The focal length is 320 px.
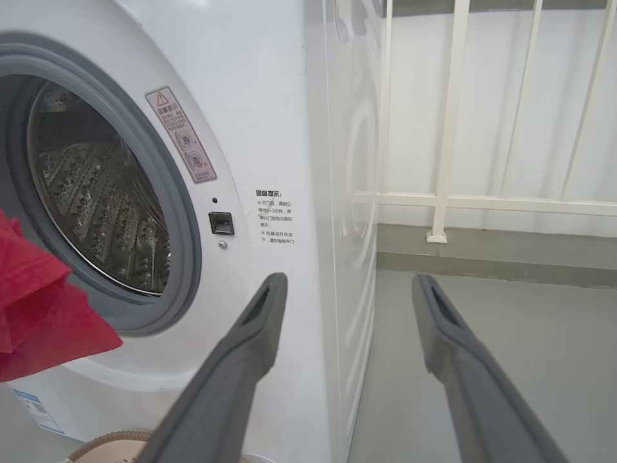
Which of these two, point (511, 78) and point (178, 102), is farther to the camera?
point (511, 78)

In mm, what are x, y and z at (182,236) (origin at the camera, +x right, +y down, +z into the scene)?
(-122, 5, 316)

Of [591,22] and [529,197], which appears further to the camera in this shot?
[529,197]

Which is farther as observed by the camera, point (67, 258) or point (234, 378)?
point (67, 258)

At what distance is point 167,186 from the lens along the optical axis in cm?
29.8

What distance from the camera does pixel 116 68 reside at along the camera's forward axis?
266 mm

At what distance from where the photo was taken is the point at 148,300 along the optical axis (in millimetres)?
470

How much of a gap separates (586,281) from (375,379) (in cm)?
74.2

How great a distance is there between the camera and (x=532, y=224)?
1.040 m

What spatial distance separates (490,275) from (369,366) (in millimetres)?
535

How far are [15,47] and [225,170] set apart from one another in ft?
0.721

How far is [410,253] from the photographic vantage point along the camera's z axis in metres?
0.992

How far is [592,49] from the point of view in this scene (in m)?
0.768

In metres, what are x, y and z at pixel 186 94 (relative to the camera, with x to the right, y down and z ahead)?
(-0.094, -0.106, 0.251)

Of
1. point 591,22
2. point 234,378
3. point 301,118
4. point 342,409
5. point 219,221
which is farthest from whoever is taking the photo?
point 591,22

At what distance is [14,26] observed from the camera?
276 millimetres

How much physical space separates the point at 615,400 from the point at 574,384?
7.0 centimetres

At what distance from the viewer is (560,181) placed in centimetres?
92.7

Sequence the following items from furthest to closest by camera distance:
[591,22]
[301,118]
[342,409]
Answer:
[591,22] → [342,409] → [301,118]

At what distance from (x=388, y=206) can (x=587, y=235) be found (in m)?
0.704

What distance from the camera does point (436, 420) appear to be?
55.6 centimetres

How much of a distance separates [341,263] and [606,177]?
3.525 ft

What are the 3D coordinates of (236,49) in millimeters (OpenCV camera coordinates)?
(-48, -122, 213)
